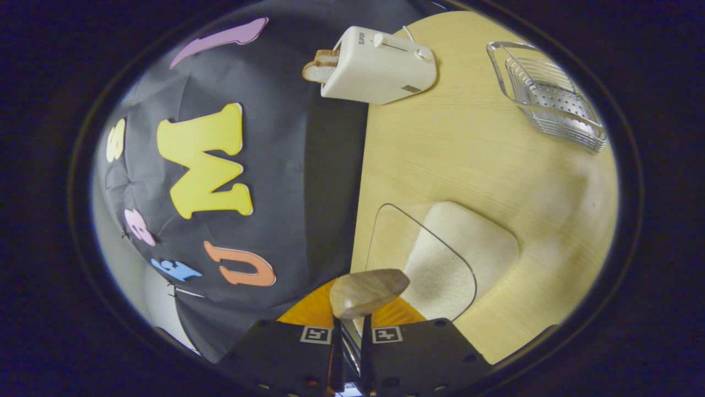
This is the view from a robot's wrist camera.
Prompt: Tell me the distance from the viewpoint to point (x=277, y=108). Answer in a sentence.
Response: By my estimate, point (x=277, y=108) is 0.341 meters from the camera.

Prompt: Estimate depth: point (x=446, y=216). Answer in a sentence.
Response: The distance from the camera to point (x=446, y=216) is 0.251 meters.

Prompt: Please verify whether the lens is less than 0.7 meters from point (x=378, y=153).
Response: yes

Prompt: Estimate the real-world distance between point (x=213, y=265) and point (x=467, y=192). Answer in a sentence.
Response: The estimated distance from point (x=467, y=192) to point (x=213, y=265) is 0.893 meters.

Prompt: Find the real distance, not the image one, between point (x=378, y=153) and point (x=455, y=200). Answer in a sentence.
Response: Measured point to point, point (x=378, y=153) and point (x=455, y=200) are 0.275 meters apart.

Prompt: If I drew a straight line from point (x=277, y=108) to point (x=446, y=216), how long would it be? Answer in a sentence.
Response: The distance from point (x=277, y=108) to point (x=446, y=216) is 0.442 meters.

